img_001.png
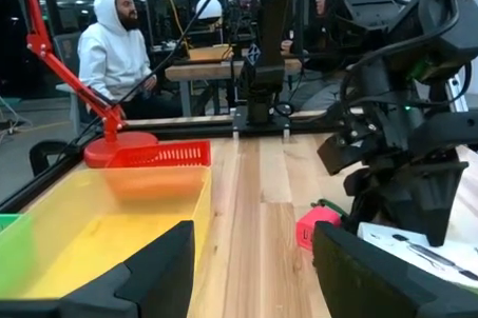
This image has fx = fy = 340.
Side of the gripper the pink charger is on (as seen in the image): right
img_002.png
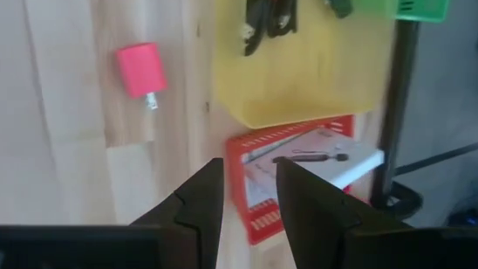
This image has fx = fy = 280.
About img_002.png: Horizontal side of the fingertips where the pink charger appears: left
